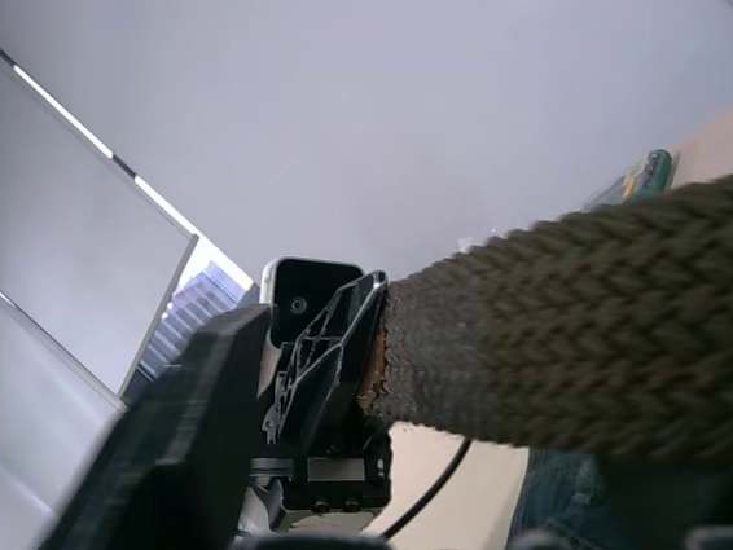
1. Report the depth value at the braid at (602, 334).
The depth is 78 mm.
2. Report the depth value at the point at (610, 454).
The depth is 63 mm.
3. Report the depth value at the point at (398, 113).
The depth is 1083 mm.
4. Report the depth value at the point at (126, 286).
The depth is 1980 mm.
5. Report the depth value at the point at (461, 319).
The depth is 108 mm.
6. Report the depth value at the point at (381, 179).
The depth is 1212 mm.
